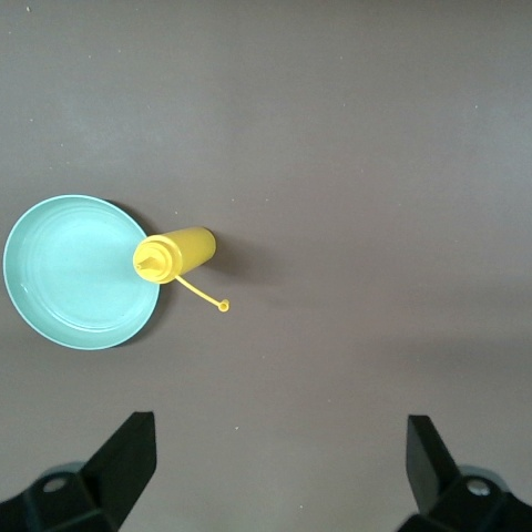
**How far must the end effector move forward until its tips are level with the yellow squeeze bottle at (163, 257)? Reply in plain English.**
Projected onto the approach axis, the distance from the fingertips to the yellow squeeze bottle at (163, 257) comes to 24.5 cm.

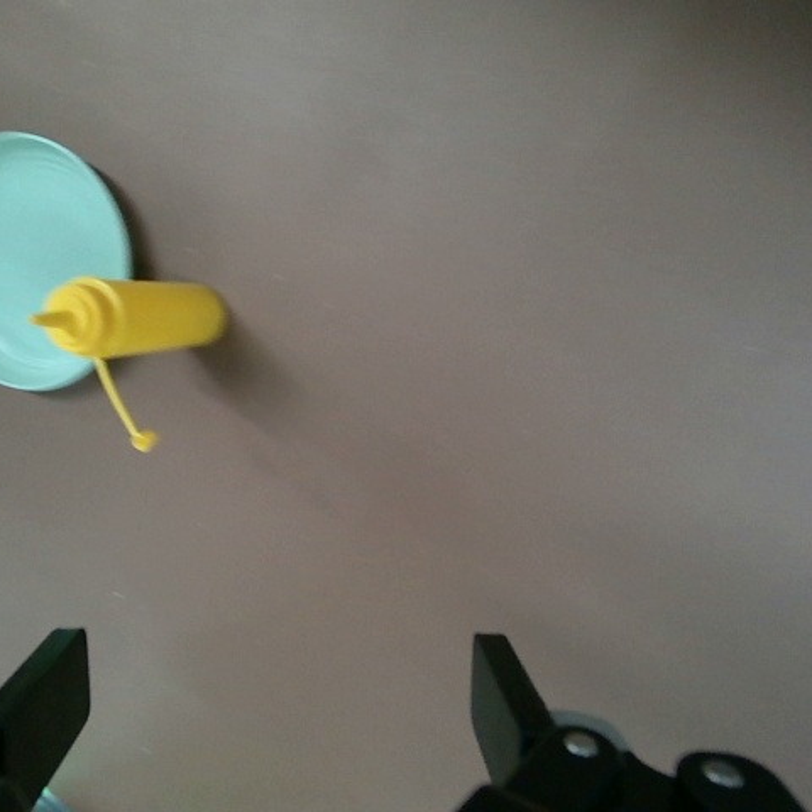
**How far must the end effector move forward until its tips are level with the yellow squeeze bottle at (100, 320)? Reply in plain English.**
Projected onto the approach axis, the distance from the fingertips to the yellow squeeze bottle at (100, 320) comes to 21.0 cm.

